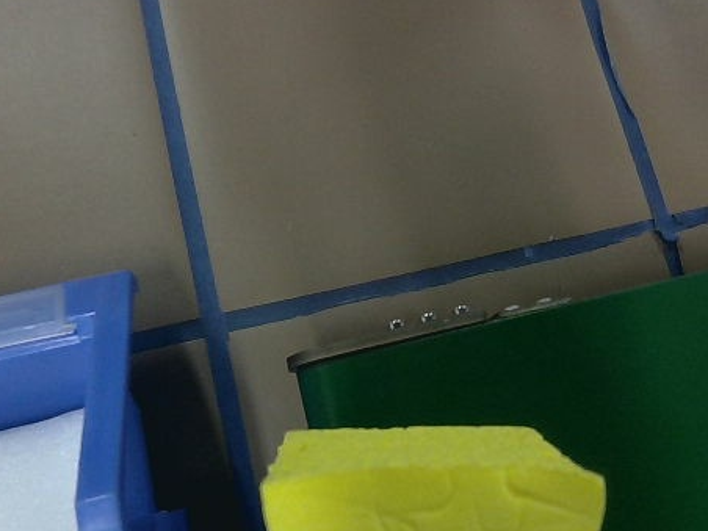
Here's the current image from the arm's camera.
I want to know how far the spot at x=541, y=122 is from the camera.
About 39.7 cm

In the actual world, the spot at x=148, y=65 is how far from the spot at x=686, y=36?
About 30.1 cm

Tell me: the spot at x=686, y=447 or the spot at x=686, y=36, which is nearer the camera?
The spot at x=686, y=447

